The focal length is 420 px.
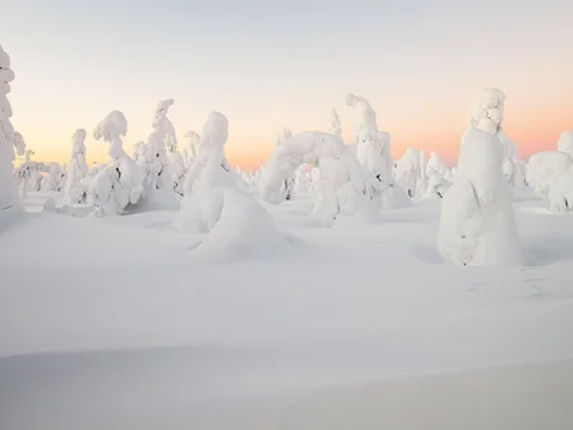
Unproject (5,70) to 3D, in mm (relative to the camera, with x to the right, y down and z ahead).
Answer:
(-7651, -3951, 12403)

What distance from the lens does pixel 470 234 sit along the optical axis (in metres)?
7.15

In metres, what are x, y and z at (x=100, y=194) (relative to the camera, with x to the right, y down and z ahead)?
(-8.21, -0.93, 19.81)

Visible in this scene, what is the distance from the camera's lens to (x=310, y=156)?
1230 cm

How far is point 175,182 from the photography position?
31.0 m

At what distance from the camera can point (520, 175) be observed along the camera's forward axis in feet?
101

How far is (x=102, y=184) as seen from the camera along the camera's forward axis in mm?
19804

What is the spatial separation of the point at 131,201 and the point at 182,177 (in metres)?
11.3

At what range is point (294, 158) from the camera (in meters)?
12.4

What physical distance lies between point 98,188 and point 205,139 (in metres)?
6.33

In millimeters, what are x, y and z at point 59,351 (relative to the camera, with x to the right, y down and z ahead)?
(-1836, 1119, 3648)

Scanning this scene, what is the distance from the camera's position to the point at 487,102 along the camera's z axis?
18.1 meters

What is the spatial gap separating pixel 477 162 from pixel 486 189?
528 millimetres

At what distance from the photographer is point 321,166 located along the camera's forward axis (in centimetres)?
1239

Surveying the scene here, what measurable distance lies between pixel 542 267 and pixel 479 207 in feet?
4.65

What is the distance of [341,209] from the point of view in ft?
40.5
